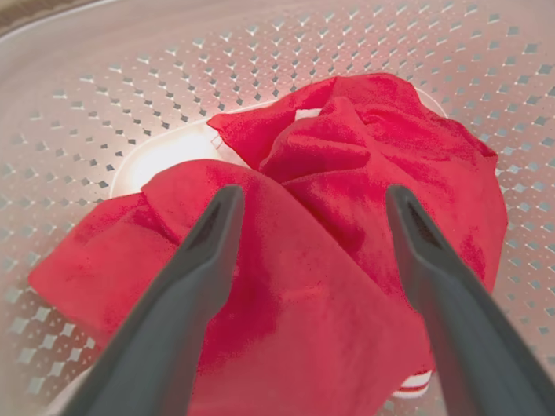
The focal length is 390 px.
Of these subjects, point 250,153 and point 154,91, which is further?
point 250,153

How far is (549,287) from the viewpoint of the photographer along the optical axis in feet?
0.67

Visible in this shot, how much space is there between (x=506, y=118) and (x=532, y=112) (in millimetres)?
20

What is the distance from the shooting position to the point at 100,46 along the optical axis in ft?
0.52

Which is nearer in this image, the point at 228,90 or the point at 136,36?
the point at 136,36

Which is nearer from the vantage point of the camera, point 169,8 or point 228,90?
point 169,8

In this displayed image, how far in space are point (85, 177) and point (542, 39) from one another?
25.4cm

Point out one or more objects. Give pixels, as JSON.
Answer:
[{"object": "clothing", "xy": [377, 134]}]

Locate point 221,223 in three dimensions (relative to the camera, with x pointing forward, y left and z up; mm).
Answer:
(94, 13, -3)

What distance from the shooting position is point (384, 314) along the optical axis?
13.7 cm

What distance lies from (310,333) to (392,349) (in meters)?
0.03

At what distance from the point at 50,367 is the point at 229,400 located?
0.304ft

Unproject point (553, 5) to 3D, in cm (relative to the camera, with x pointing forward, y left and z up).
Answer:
(14.7, -12.2, 9.0)

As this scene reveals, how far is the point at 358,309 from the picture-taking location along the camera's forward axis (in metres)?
0.14

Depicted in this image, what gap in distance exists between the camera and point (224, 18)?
0.17 meters

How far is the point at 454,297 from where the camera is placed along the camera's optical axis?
66mm

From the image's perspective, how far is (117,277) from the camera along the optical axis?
0.17 m

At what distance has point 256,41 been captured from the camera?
19.0cm
